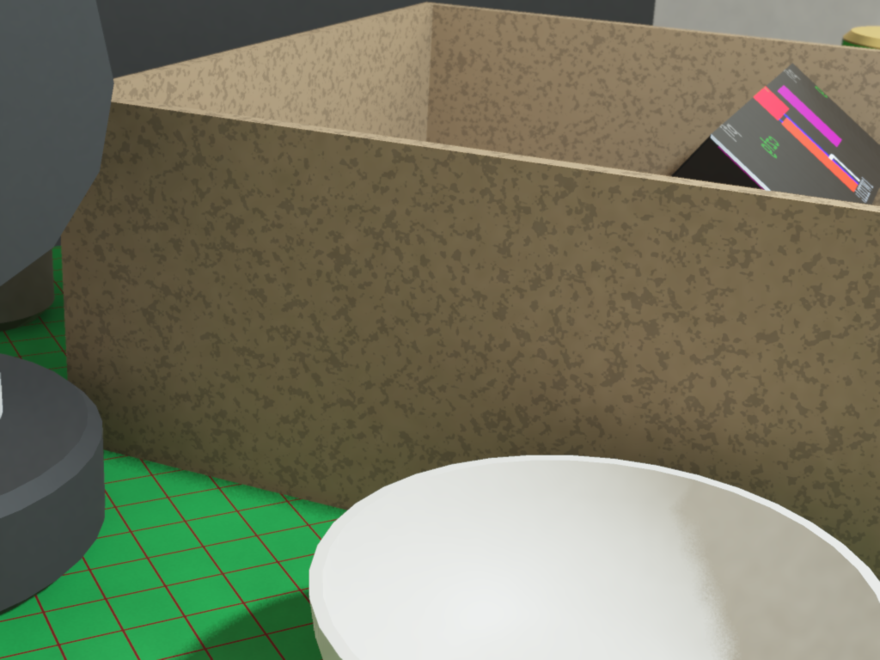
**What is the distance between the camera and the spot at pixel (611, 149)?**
Its depth is about 26.3 inches.

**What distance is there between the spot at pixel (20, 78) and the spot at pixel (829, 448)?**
Around 9.0 inches.

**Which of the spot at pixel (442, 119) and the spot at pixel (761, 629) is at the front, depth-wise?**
Closer: the spot at pixel (761, 629)

